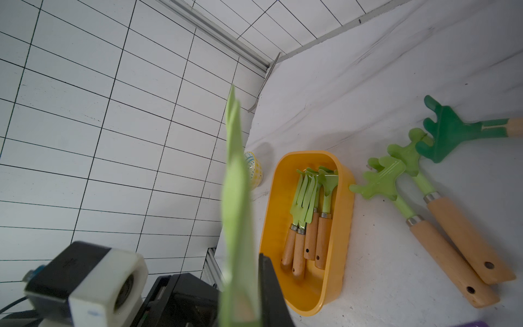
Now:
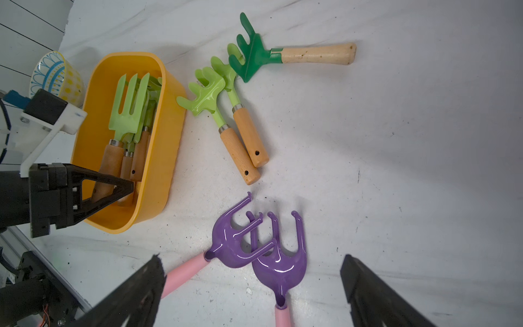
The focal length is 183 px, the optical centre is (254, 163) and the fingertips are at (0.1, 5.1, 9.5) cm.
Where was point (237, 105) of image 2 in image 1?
[432, 193]
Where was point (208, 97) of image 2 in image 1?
[382, 181]
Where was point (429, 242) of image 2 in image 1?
out of view
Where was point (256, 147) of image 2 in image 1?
[484, 256]
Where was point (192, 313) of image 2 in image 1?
out of view
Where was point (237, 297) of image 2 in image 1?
out of view
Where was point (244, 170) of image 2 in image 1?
[466, 285]
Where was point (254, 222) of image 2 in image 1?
out of view
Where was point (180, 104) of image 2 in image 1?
[351, 191]
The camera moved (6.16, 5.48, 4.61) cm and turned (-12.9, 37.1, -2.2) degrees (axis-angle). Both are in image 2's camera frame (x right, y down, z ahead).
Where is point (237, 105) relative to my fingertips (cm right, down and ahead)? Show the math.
Match in image 1: (432, 193)
Lens distortion: small, but non-square pixels can throw off triangulation
Estimated depth ≈ 26.3 cm
Right of the camera ≈ -2.5 cm
Down from the camera ≈ -7.8 cm
From the fingertips = (right, down, depth) − fingertips = (-2.5, -7.8, 26.3) − (0.1, 5.1, 9.5) = (-2.6, -12.9, 16.8) cm
Between the fingers? no
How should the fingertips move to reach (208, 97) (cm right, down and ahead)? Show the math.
Match in image 1: (382, 181)
Lens distortion: small, but non-square pixels can throw off triangulation
Estimated depth ≈ 28.3 cm
Right of the camera ≈ -7.1 cm
Down from the camera ≈ -9.5 cm
From the fingertips = (right, down, depth) − fingertips = (-7.1, -9.5, 28.3) − (0.1, 5.1, 9.5) = (-7.2, -14.6, 18.8) cm
Between the fingers? no
